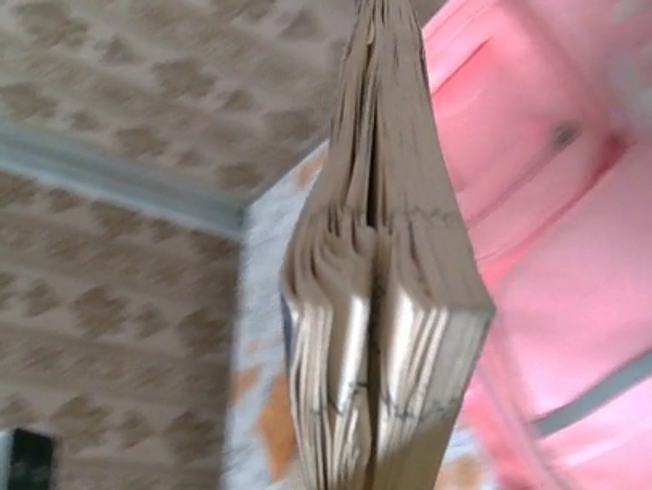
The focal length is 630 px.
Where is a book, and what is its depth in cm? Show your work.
Location: (386, 302)
Edge pixels: (282, 294), (479, 277)
Apparent size = √((479 − 282)² + (294 − 277)²) = 198 px
Actual size ≈ 1.8 cm
Distance from the camera = focal length × actual size / apparent size = 630 × 1.8 / 198 = 5.7 cm
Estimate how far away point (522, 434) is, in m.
0.32
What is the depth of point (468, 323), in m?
0.06
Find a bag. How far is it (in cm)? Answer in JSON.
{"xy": [646, 74], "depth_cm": 30.3}
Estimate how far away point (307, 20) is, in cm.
59.5
